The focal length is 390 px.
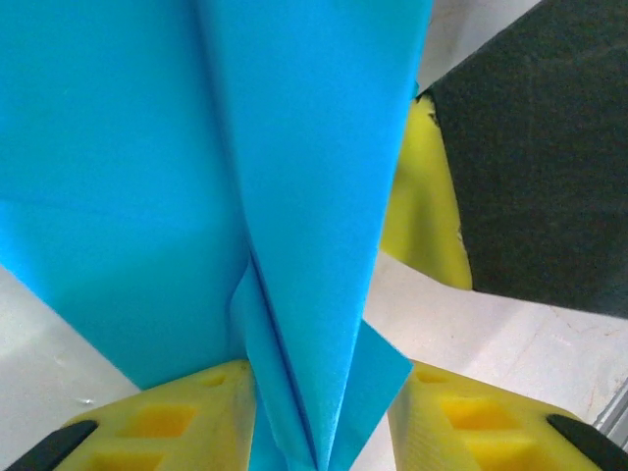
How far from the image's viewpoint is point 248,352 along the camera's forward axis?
83 millimetres

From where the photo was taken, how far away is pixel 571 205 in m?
0.058

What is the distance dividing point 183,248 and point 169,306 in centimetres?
1.3

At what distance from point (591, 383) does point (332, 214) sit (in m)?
0.217

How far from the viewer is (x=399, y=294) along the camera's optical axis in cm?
12.3

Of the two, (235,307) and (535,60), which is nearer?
(535,60)

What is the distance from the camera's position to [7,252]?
0.223ft

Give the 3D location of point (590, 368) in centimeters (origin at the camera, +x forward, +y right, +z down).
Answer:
(20.4, 14.7, 7.1)

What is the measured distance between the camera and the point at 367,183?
7.0cm

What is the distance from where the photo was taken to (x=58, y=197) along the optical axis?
2.73 inches

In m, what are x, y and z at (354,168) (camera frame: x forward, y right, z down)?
(0.070, 0.007, -0.012)

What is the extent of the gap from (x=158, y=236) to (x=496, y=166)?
0.212 ft

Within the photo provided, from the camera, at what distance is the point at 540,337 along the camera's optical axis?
0.172 m

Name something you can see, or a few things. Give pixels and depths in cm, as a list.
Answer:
- folded cyan-blue paper plane (304, 197): 7.1 cm

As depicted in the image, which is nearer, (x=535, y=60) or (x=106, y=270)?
(x=535, y=60)

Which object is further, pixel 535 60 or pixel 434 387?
pixel 434 387

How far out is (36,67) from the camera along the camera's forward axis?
6.4 cm

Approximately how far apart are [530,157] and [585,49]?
0.015m
